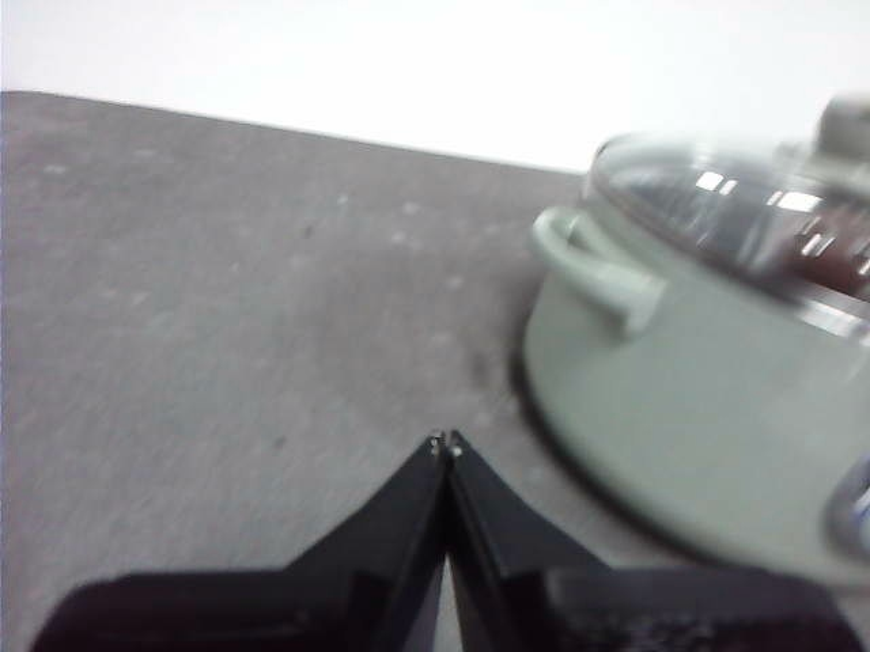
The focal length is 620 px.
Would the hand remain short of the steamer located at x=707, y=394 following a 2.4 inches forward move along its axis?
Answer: yes
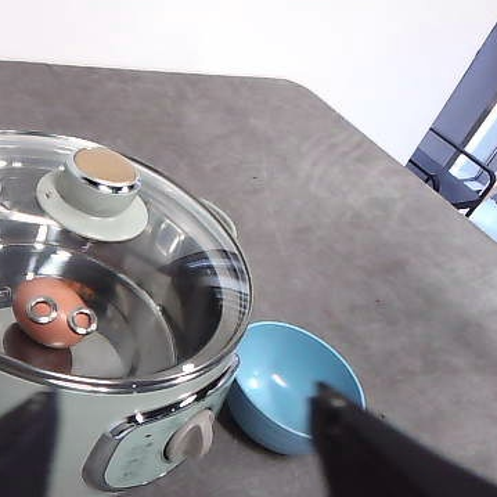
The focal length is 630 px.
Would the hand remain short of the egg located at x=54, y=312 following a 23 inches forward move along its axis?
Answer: no
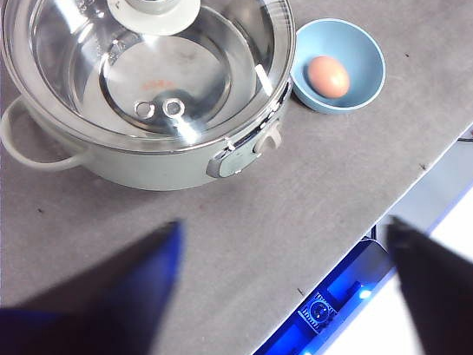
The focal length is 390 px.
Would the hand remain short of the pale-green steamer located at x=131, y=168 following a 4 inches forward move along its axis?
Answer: yes
